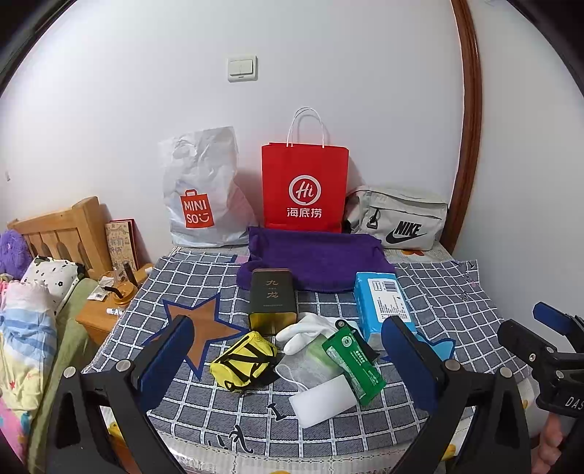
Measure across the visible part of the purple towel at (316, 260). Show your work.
Real span ≈ 34.9 cm
Edge pixels: (248, 258), (390, 263)
Apparent span = √((390 - 248)² + (263 - 258)²) = 142 px
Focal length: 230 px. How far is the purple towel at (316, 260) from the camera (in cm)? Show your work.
Depth = focal length · real span / apparent span = 230 · 34.9 / 142 = 56.5 cm
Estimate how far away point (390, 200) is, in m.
0.59
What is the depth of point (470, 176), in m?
0.59
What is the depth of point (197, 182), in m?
0.48
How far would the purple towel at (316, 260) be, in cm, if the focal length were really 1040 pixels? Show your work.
Depth = focal length · real span / apparent span = 1040 · 34.9 / 142 = 255.6 cm
